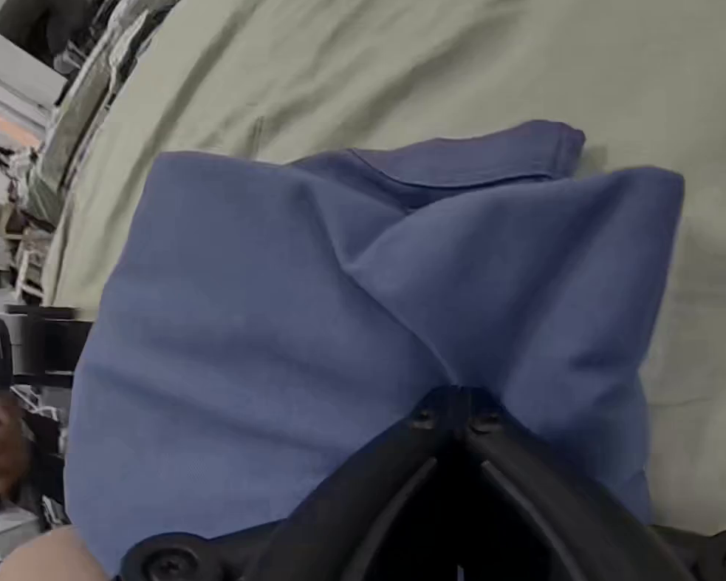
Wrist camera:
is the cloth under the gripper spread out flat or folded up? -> folded up, with some creases
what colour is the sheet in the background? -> the sheet is a pale green.
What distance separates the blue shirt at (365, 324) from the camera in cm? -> 11.1 centimeters
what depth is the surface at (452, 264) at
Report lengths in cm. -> 9.2 centimeters
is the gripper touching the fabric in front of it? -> yes, the tips of the gripper are pressed against the cloth.
